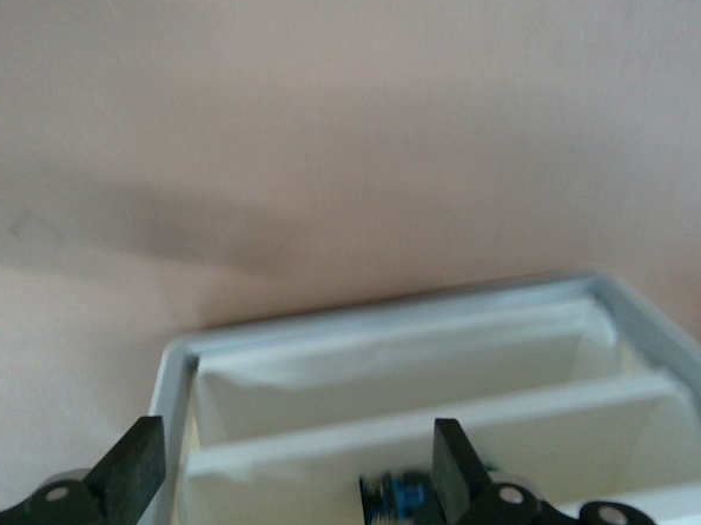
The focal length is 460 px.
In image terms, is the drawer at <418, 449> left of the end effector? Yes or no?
No

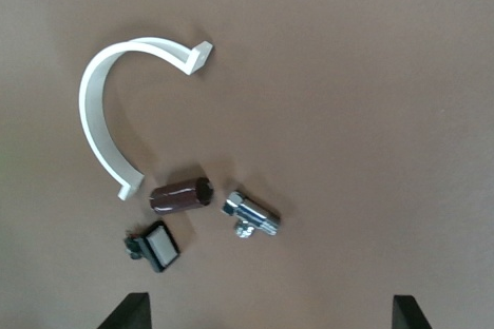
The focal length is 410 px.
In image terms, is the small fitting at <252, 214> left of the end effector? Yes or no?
Yes

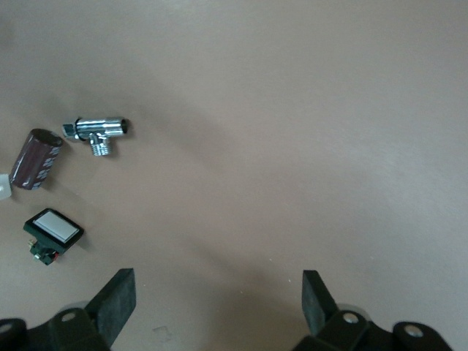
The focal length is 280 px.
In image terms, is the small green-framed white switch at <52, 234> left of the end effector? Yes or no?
Yes

